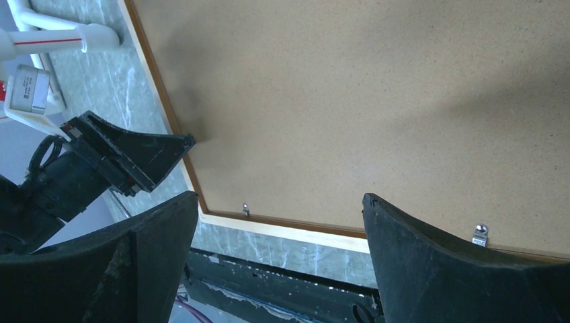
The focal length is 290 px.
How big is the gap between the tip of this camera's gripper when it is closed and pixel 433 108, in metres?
0.123

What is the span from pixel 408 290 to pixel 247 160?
26.3cm

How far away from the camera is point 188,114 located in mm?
378

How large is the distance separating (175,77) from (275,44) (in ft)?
0.571

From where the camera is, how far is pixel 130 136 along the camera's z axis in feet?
1.002

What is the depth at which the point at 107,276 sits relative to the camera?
76mm

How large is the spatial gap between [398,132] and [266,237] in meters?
0.223

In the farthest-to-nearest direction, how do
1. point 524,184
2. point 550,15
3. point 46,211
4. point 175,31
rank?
point 175,31
point 46,211
point 524,184
point 550,15

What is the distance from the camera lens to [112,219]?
0.815 m

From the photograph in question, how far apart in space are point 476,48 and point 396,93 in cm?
5.3

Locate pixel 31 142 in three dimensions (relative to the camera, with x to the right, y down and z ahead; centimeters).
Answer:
(-63.9, -4.2, 71.2)

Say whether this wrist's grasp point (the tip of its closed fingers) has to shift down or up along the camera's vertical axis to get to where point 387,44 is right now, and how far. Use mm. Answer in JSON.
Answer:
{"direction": "up", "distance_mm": 97}

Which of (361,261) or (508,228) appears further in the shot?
(361,261)

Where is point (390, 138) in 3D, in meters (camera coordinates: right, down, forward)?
(0.075, -0.017, 0.220)

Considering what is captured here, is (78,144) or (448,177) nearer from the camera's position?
(448,177)

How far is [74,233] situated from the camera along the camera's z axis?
749 mm

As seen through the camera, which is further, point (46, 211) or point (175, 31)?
point (175, 31)

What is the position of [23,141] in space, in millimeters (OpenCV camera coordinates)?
(-649, -45, 700)

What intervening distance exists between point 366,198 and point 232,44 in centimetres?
21.6

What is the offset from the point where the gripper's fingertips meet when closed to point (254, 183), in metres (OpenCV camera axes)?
(-0.037, 0.009, 0.195)

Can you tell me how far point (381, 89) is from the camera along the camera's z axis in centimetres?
21.1

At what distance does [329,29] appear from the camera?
0.219 m

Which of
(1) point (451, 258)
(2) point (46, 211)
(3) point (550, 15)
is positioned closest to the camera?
(1) point (451, 258)

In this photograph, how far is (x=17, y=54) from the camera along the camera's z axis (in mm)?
332

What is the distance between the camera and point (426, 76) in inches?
7.46

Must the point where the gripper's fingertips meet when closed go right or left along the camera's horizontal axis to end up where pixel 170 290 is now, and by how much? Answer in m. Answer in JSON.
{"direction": "left", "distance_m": 0.042}

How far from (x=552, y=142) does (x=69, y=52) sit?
727mm
